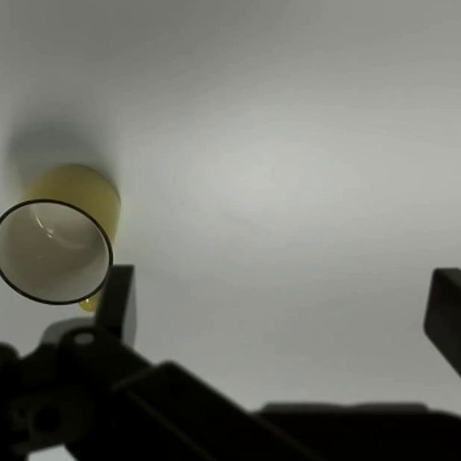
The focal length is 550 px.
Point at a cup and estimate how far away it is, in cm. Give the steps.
Pixel: (55, 231)
Edge pixels: (42, 302), (66, 165)
Apparent size = √((66 - 42)² + (302 - 165)²) = 139 px
Actual size ≈ 11.6 cm
Depth = focal length · actual size / apparent size = 550 · 11.6 / 139 = 45.9 cm
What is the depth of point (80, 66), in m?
0.433
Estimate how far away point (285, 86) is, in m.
0.434
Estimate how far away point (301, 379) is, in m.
0.594
